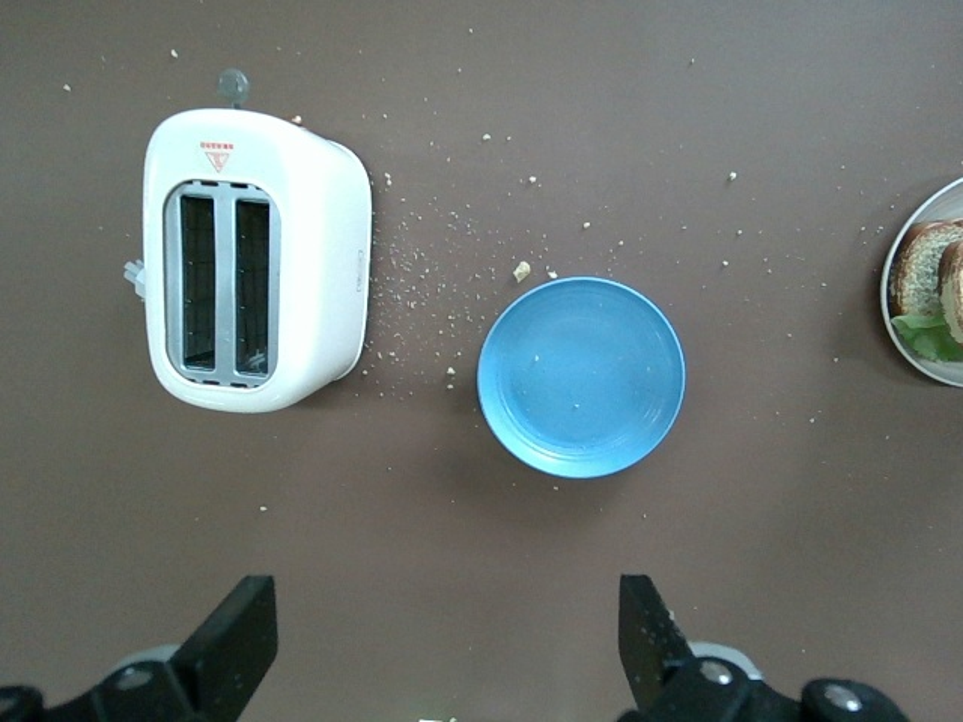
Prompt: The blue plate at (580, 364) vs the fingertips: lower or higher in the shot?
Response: In the shot, the blue plate at (580, 364) appears higher than the fingertips.

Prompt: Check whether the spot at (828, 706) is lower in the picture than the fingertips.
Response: Yes.

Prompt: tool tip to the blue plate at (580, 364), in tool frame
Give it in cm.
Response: 10.2 centimetres to the right, 2.9 centimetres up and 41.4 centimetres forward to reach the blue plate at (580, 364).

